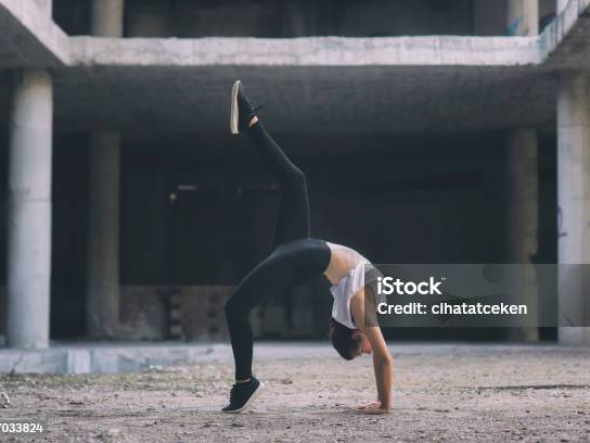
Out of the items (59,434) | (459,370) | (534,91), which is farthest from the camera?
(534,91)

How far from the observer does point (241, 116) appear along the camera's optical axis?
40.4 ft

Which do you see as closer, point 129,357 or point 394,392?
point 394,392

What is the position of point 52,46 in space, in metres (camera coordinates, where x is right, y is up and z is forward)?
(-3.25, 2.35, 27.51)

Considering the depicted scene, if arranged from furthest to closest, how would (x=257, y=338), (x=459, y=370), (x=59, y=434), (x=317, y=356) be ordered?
(x=257, y=338), (x=317, y=356), (x=459, y=370), (x=59, y=434)

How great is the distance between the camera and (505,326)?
4122 cm

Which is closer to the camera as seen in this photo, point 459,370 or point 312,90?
point 459,370

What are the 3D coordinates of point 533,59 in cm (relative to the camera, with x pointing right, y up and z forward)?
(336, 229, 2895)

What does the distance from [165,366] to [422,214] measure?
2535 cm

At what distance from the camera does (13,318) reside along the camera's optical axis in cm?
2947

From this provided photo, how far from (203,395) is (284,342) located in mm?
21170

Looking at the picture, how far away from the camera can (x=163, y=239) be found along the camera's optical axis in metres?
50.6

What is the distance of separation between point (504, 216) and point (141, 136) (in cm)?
756

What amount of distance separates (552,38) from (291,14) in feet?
50.8

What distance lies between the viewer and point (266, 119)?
3755 centimetres

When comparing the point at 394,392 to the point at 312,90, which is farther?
the point at 312,90

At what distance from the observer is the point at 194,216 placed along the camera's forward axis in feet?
170

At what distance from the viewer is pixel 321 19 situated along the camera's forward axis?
142 ft

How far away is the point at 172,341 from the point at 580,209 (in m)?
10.7

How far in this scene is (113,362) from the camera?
29034mm

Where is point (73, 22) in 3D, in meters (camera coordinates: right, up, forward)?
(-4.50, 4.04, 41.65)

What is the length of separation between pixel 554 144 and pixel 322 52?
57.1 ft

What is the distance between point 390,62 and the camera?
94.2 ft
